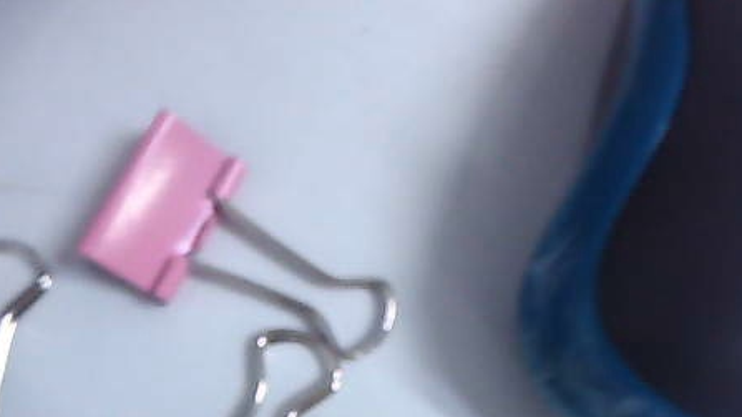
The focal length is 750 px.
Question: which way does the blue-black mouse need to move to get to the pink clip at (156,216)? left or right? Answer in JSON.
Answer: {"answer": "left"}

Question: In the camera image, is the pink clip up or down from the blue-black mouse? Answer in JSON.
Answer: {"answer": "up"}

